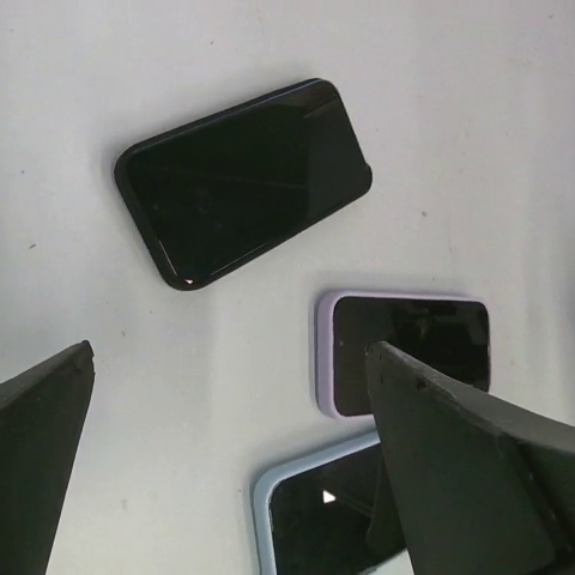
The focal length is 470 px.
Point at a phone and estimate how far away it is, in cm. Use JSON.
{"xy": [217, 191], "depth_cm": 23.2}
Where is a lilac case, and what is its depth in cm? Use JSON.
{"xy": [326, 308], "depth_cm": 26.8}
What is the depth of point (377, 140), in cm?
30.2
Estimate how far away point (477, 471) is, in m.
0.082
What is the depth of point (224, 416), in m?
0.241
